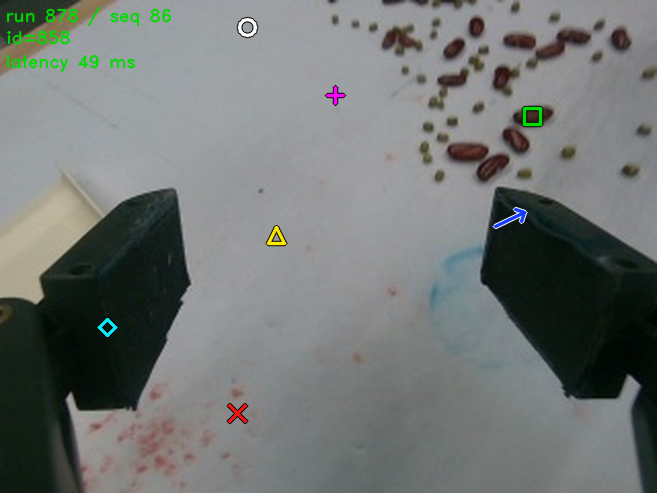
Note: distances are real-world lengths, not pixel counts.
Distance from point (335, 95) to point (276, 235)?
3.8 inches
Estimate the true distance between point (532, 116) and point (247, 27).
8.0 inches
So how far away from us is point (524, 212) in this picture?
3.9 inches
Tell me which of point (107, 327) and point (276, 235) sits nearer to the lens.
Point (107, 327)
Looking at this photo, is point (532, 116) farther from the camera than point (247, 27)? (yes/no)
No
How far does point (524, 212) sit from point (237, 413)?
4.6 inches
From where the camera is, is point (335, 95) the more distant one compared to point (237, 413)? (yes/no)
Yes
